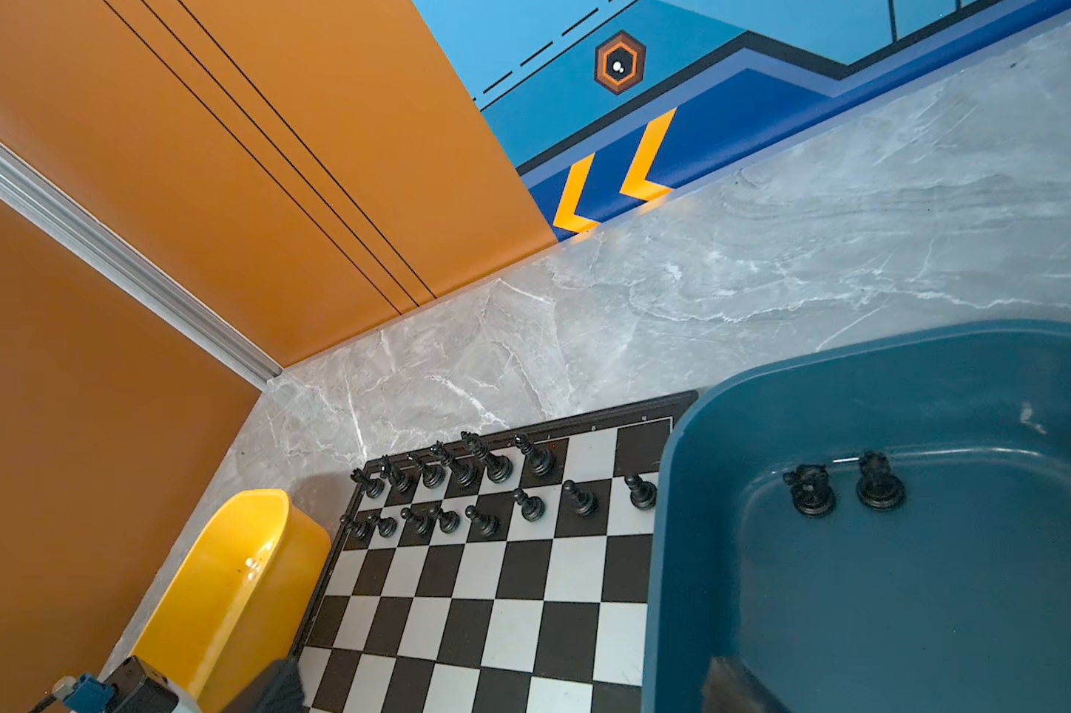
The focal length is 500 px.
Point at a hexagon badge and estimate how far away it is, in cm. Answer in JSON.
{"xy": [623, 52], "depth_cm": 43.3}
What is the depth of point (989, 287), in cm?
25.9
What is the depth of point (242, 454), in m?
0.755
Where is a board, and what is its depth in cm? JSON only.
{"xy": [470, 646], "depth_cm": 29.7}
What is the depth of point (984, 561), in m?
0.198
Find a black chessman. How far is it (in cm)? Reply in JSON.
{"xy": [583, 501], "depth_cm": 29.8}
